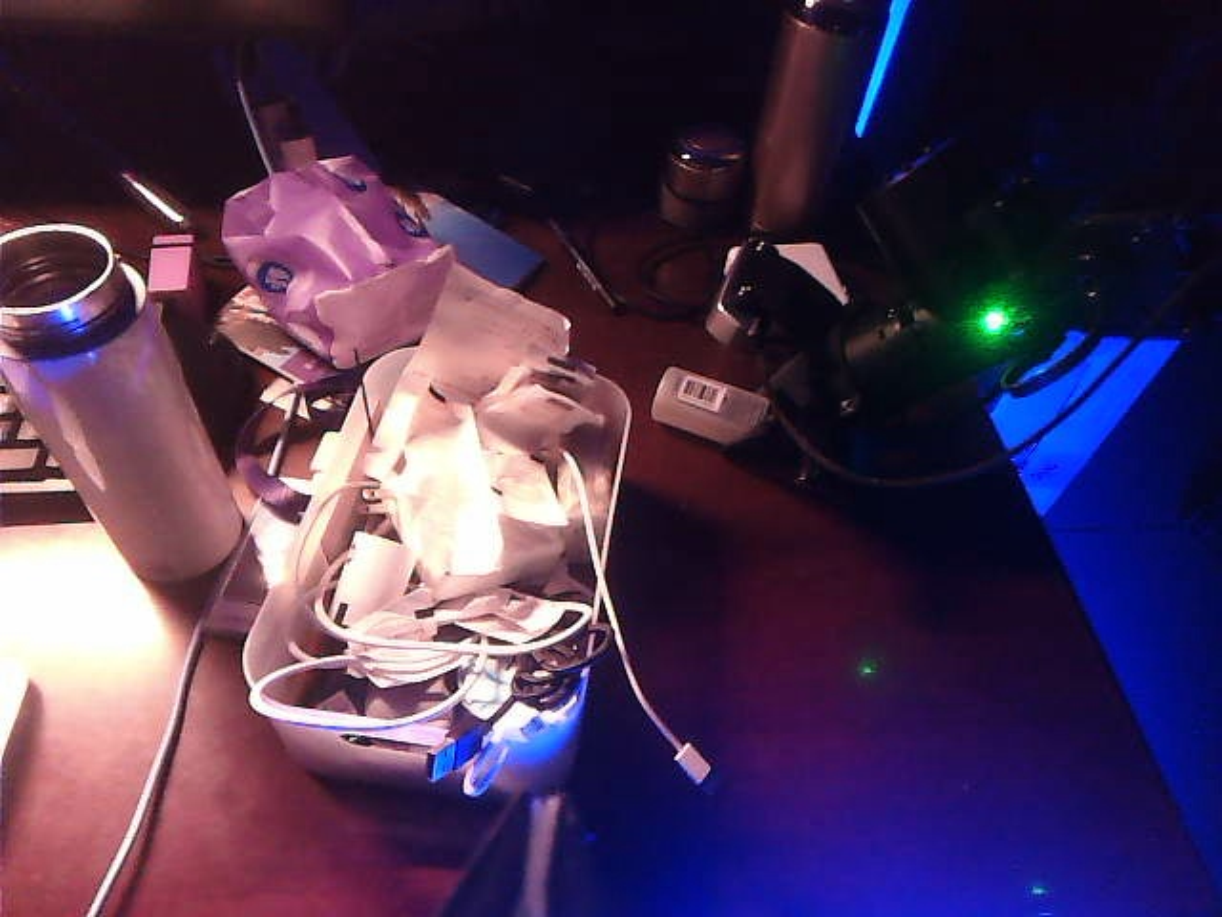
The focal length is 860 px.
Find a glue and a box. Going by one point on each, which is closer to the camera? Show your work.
Glue: pixel (703, 398), depth ≈ 57.3 cm
Box: pixel (617, 432), depth ≈ 49.9 cm
Depths: 49.9 < 57.3
Closer to the camera: box
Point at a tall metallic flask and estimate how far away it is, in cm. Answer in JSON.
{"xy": [814, 117], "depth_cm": 64.5}
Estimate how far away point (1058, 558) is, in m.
0.556
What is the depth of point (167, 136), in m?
0.720
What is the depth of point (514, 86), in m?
0.798
